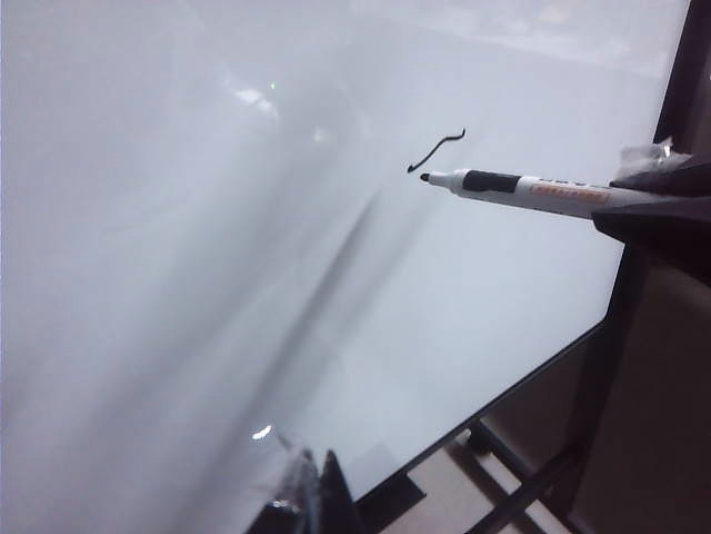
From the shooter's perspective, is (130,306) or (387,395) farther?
(387,395)

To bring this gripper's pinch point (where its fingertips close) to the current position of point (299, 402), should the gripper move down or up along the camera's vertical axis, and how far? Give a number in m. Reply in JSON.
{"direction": "down", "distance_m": 0.057}

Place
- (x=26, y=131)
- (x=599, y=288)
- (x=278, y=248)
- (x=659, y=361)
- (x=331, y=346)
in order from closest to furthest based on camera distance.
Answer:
1. (x=26, y=131)
2. (x=278, y=248)
3. (x=331, y=346)
4. (x=599, y=288)
5. (x=659, y=361)

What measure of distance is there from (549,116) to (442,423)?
1.017 ft

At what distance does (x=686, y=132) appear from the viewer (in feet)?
1.491

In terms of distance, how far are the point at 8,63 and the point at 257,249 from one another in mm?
132

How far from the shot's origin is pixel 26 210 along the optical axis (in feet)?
0.651

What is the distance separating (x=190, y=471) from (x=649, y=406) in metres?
0.661

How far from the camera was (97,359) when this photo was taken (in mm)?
250

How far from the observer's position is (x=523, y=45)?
31.1 cm

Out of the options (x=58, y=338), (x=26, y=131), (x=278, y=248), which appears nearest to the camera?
(x=26, y=131)

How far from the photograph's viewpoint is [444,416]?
0.508m

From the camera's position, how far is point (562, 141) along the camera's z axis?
385 mm

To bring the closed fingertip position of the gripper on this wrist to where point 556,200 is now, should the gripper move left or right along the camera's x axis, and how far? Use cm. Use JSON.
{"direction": "right", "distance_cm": 9.4}

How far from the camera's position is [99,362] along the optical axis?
251 mm

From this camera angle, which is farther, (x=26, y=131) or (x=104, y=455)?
(x=104, y=455)

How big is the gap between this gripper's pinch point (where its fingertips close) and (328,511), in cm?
1.5

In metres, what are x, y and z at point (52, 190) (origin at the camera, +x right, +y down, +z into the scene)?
(-0.124, -0.031, 0.201)

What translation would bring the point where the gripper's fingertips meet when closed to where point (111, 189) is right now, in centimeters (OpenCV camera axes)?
(-9.7, -7.1, 11.8)

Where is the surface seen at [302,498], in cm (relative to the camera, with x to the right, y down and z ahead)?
(-1.0, 3.9, 8.5)

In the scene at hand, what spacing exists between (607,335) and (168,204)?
23.64 inches

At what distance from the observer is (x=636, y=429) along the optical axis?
771 millimetres

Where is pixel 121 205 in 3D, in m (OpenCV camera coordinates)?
(-0.105, -0.027, 0.219)

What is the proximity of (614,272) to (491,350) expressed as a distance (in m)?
0.191

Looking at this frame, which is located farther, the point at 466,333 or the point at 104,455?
the point at 466,333

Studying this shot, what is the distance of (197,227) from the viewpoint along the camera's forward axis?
245 mm

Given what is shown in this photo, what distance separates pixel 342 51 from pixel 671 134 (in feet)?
1.179
